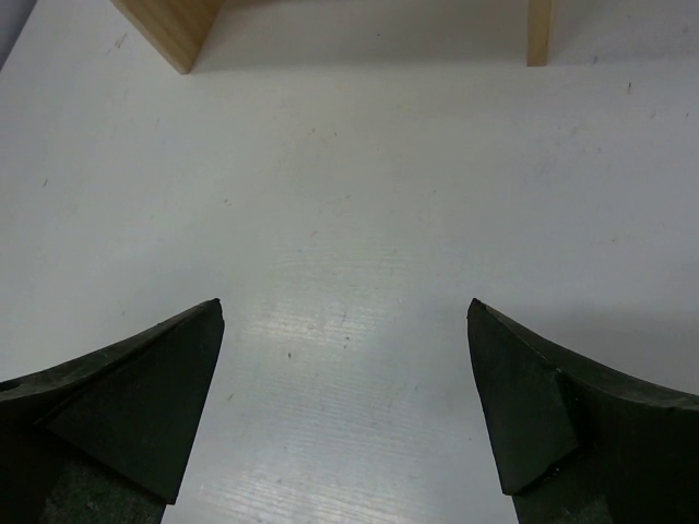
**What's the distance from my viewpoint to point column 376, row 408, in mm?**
Close to 293 millimetres.

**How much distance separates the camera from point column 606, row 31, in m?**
It's about 0.335 metres away.

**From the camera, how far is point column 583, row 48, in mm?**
The camera is 336 millimetres from point column 583, row 48.

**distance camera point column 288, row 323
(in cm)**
Looks like 33.8 centimetres.

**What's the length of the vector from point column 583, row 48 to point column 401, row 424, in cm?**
Roughly 31.9 centimetres in a straight line.

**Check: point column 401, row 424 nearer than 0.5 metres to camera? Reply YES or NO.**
YES

